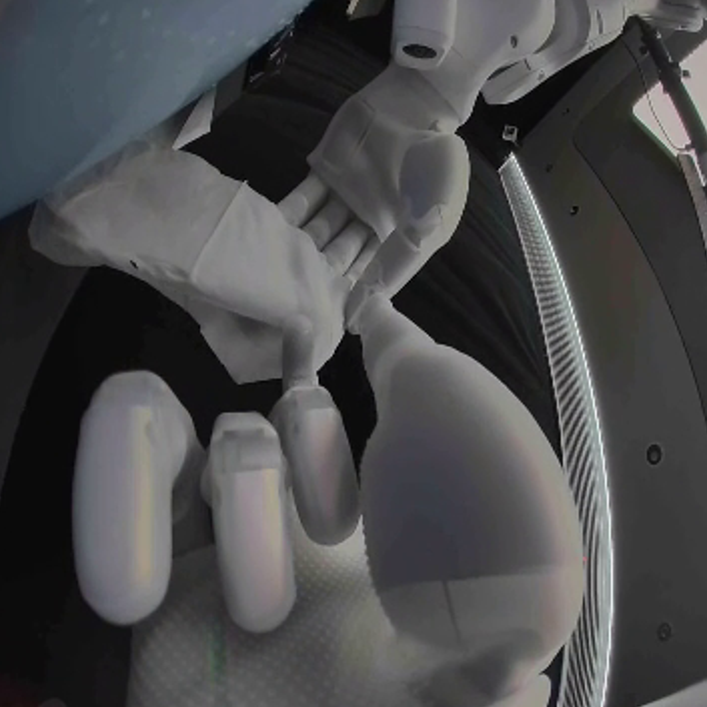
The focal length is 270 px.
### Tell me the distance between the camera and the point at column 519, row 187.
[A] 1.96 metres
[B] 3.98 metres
[A] 1.96 metres

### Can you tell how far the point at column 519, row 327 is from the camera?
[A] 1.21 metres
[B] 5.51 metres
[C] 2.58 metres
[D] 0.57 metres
[A] 1.21 metres

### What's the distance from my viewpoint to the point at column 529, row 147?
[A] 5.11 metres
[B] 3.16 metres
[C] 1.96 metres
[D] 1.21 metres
[C] 1.96 metres

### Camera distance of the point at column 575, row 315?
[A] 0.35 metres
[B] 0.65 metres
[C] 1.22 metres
[C] 1.22 metres

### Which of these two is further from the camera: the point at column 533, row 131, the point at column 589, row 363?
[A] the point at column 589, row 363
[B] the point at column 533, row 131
[B] the point at column 533, row 131

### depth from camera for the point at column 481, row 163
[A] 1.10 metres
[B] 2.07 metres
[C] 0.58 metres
[B] 2.07 metres

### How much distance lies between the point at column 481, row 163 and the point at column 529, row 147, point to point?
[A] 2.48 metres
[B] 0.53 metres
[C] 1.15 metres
[B] 0.53 metres

